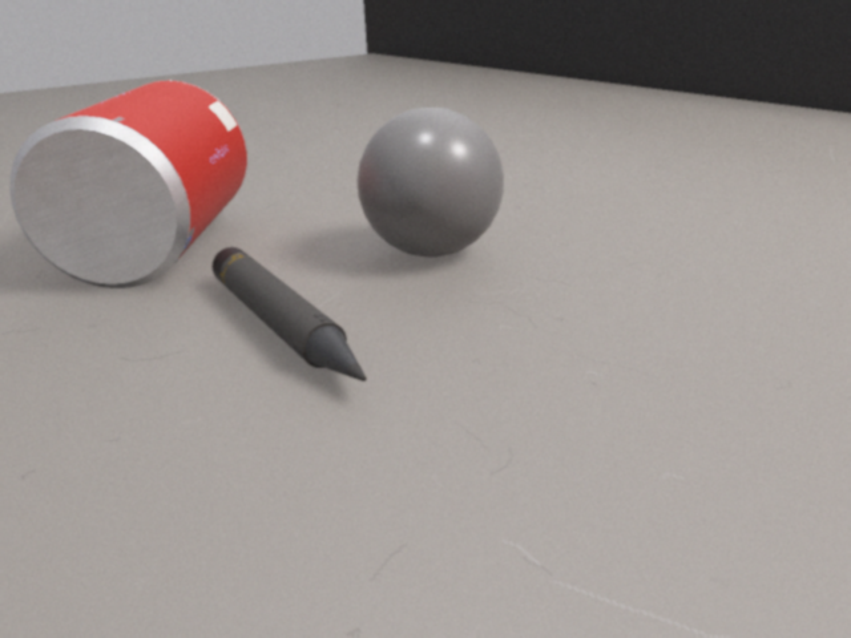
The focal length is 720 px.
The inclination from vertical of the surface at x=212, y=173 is 5°.
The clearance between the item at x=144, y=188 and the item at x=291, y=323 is 0.013 metres.
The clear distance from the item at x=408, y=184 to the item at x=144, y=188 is 0.067 metres.
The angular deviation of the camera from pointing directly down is 64°.
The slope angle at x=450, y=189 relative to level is 78°.
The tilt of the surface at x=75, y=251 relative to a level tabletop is 90°.
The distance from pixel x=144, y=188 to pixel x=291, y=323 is 0.099 metres.
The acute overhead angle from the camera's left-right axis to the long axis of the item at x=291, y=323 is 57°.
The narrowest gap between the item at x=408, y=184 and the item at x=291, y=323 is 0.051 metres.
